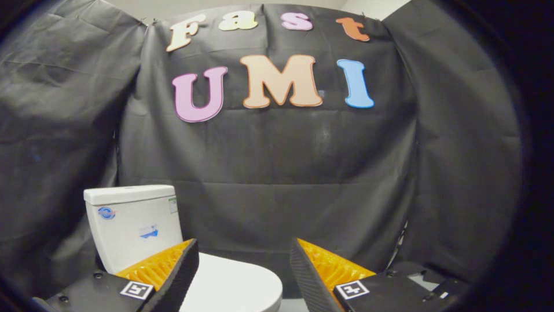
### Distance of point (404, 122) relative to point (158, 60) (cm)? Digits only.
144

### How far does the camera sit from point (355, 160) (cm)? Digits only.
82

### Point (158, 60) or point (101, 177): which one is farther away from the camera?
point (158, 60)

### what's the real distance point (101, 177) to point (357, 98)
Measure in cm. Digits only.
128

